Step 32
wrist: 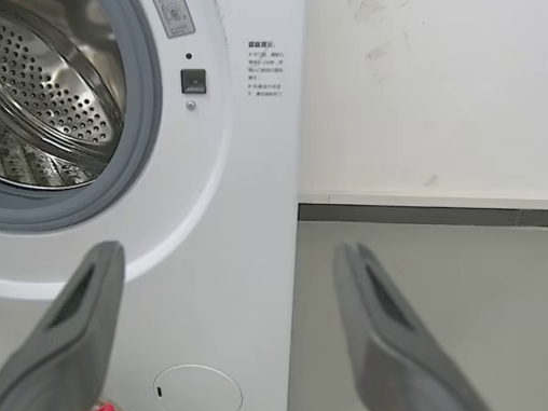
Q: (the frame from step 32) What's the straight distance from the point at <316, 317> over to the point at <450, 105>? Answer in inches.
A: 19.4
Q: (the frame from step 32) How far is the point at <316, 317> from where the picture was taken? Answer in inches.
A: 36.2
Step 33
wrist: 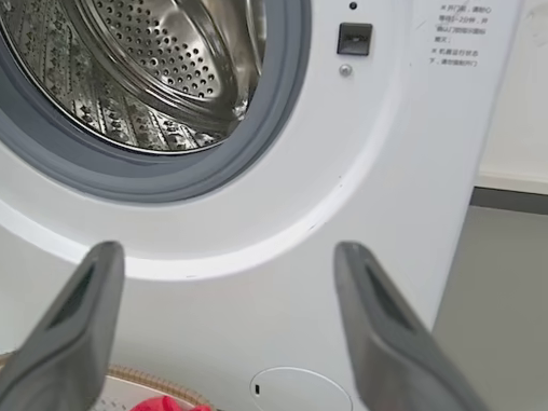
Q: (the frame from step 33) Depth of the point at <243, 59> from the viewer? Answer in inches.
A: 31.3
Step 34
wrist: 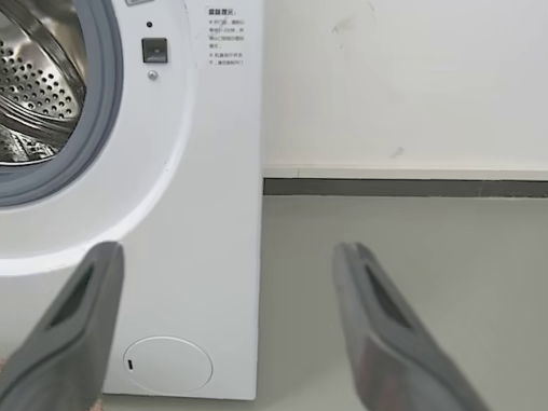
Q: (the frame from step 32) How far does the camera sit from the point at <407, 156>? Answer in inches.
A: 44.4
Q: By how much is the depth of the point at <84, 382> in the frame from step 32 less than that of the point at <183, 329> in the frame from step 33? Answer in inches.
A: 18.8
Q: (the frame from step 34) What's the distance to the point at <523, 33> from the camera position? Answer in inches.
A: 41.3
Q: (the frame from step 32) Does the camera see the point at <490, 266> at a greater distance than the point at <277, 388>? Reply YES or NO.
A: YES
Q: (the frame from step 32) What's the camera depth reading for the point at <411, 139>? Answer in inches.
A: 43.8
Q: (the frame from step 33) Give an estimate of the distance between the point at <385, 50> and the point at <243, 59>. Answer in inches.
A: 17.6
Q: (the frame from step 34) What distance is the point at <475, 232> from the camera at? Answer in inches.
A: 43.1
